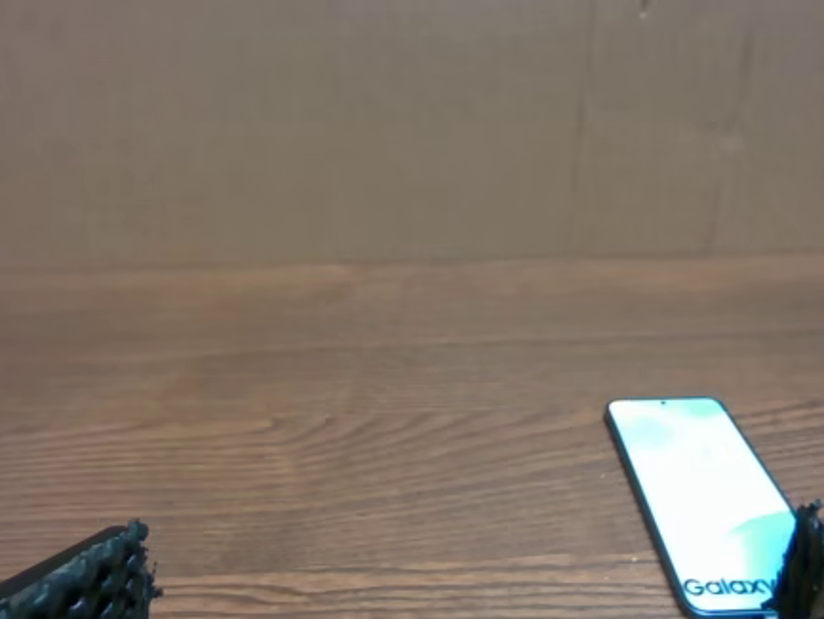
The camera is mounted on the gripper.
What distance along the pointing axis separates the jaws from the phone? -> 18.0cm
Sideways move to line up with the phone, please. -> 13.9cm right
